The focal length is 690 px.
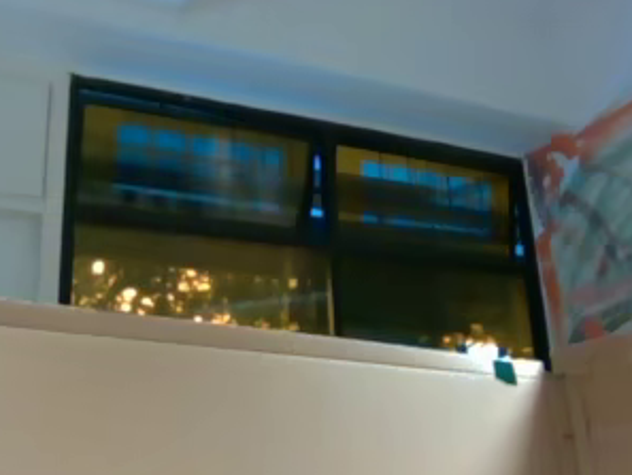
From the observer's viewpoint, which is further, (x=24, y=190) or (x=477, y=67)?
(x=477, y=67)

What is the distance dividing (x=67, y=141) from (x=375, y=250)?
4.635 feet

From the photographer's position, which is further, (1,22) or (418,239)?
(418,239)

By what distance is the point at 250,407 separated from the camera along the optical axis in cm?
91.7

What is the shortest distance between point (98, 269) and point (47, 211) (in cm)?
30.1

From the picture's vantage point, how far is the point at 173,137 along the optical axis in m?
2.974

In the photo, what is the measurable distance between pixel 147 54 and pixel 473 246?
5.665 ft

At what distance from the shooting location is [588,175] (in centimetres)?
312.2

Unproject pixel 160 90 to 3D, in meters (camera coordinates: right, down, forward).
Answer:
(-0.679, -0.634, 2.995)

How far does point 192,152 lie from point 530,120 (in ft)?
4.957

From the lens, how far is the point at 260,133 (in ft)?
10.369

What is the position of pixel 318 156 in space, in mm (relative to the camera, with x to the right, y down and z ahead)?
(1, -364, 3209)

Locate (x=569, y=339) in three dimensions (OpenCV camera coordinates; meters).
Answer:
(1.091, 0.450, 3.089)

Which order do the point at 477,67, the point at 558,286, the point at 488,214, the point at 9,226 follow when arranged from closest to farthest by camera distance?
the point at 9,226 → the point at 477,67 → the point at 558,286 → the point at 488,214

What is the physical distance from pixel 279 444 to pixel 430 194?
2563 millimetres

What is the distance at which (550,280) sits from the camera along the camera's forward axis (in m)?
3.237

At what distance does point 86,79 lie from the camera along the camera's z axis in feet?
9.475

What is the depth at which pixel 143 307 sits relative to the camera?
2.697m

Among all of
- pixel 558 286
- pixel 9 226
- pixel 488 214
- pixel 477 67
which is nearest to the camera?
pixel 9 226

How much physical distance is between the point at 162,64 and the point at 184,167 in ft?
1.400

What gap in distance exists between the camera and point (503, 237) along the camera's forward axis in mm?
3470

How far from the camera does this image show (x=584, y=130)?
3.188m

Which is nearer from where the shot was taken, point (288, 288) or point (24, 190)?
point (24, 190)
